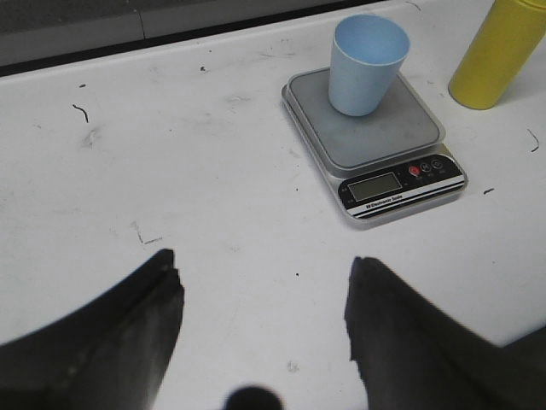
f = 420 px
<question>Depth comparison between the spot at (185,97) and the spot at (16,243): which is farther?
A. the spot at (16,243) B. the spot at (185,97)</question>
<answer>B</answer>
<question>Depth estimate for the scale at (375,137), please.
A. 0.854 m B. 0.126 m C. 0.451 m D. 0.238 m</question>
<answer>C</answer>
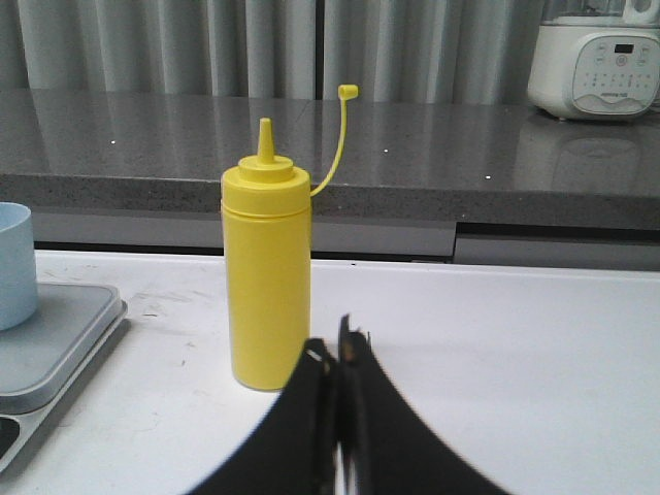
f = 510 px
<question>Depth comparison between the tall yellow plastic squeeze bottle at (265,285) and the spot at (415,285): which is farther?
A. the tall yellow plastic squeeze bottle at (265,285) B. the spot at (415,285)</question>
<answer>B</answer>
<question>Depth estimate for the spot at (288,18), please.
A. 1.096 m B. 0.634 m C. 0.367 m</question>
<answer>A</answer>
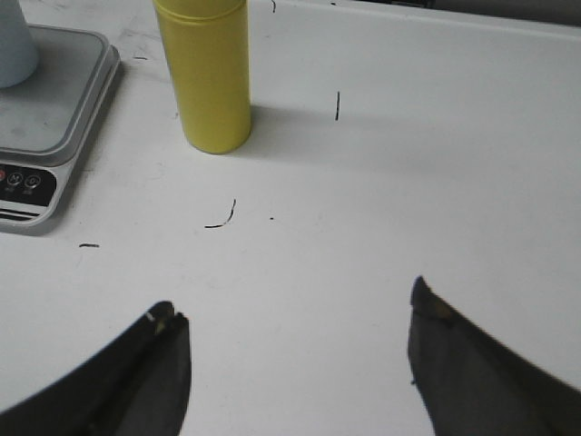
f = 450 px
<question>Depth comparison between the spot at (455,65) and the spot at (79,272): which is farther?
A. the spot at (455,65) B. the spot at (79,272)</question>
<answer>A</answer>
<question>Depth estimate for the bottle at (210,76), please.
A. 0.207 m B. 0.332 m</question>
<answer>B</answer>
